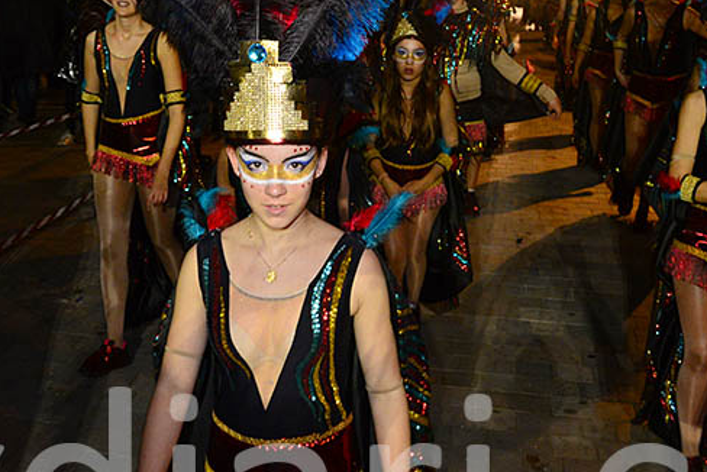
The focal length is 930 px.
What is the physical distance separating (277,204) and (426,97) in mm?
3289

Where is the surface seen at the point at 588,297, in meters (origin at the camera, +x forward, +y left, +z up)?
(7.11, -1.74, -0.46)

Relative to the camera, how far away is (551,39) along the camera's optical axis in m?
25.2

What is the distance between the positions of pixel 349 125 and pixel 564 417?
2026 mm

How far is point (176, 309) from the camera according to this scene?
265 centimetres

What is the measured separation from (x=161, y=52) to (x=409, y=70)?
1.48m

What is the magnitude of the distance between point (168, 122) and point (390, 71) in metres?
1.37

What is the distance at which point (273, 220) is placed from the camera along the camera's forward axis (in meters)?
2.51

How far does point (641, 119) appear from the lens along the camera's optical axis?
867cm

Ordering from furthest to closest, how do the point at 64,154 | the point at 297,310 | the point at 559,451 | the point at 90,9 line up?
the point at 64,154
the point at 90,9
the point at 559,451
the point at 297,310

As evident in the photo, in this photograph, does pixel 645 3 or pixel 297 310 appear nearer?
pixel 297 310

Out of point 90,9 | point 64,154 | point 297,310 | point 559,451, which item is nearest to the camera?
point 297,310

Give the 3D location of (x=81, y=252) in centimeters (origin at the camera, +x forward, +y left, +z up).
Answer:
(782, 231, -14)

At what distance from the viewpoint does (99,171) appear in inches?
222

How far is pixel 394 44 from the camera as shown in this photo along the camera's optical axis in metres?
5.54

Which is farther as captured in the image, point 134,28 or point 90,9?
point 90,9

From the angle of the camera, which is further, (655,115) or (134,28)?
(655,115)

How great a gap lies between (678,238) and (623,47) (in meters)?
5.05

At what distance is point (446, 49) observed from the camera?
22.4ft

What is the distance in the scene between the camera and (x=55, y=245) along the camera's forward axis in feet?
26.1

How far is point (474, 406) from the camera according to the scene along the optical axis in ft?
17.6

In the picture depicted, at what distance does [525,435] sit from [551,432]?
153 millimetres

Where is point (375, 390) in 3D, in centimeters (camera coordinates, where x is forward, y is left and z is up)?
(260, -6, -43)
